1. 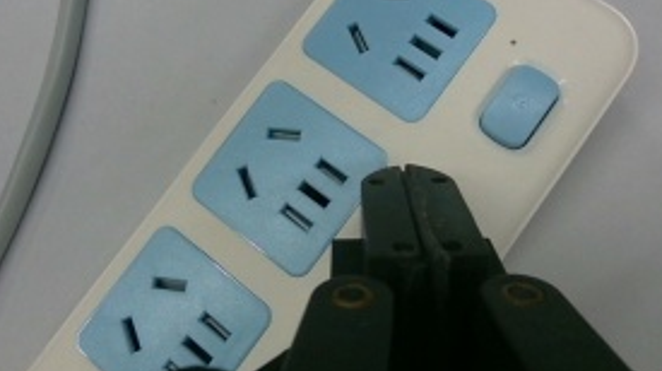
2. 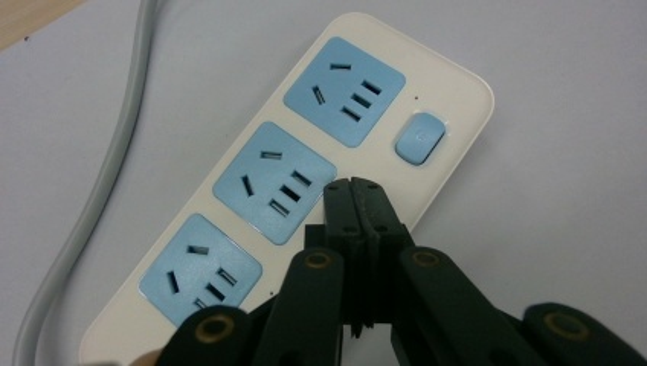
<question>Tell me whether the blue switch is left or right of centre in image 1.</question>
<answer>Right.</answer>
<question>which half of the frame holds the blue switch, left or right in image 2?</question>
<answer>Right.</answer>
